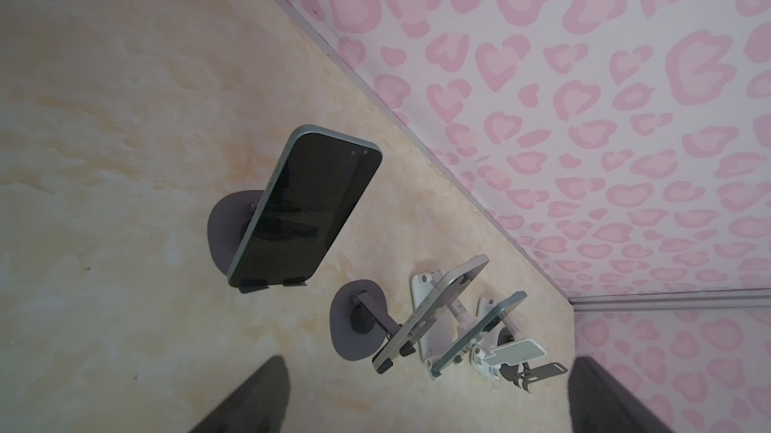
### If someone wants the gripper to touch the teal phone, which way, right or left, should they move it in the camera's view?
Left

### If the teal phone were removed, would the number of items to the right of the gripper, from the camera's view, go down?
No

